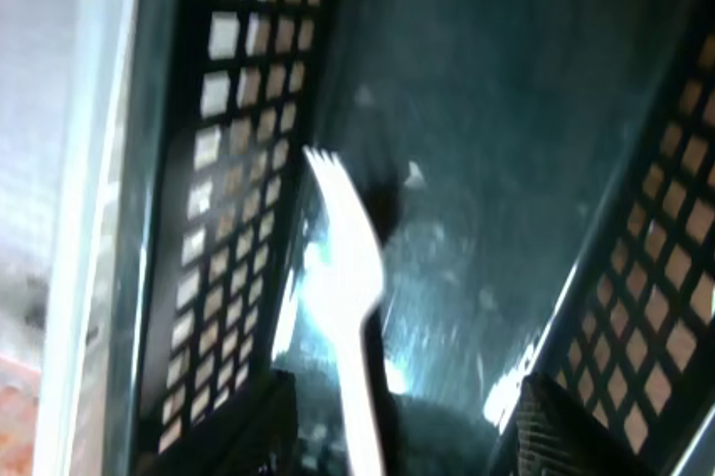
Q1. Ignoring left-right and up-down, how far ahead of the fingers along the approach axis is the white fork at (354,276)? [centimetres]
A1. 9.6

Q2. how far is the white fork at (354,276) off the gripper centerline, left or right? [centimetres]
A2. left: 1.8

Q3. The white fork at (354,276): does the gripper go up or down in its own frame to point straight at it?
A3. down

